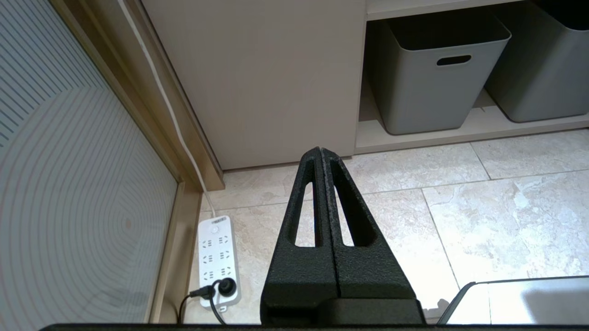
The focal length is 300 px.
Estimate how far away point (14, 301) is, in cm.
34.1
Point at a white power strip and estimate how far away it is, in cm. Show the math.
Pixel: (217, 256)
Edge pixels: (211, 218), (223, 311)
Apparent span = √((223 − 211)² + (311 − 218)²) = 94 px
Physical span ≈ 24.1 cm
Distance = focal length × physical span ÷ apparent span = 300 × 24.1 ÷ 94 = 76.9 cm
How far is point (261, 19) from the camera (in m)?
0.575
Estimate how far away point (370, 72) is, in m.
1.032
